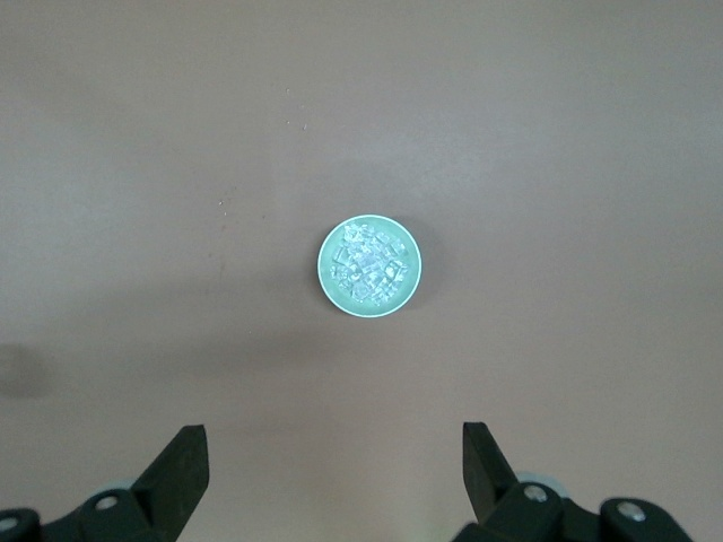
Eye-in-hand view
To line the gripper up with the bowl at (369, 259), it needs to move 2cm to the right.
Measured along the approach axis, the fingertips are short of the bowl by 43cm.
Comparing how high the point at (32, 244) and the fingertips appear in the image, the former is higher.
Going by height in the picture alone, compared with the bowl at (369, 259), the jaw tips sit lower.
